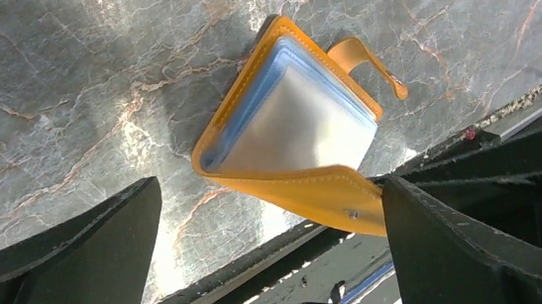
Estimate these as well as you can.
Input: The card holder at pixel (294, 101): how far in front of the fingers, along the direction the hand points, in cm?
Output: 6
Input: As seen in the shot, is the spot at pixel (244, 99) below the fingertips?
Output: no
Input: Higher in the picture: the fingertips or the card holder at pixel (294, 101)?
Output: the card holder at pixel (294, 101)
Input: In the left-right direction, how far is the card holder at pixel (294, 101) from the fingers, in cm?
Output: right 1
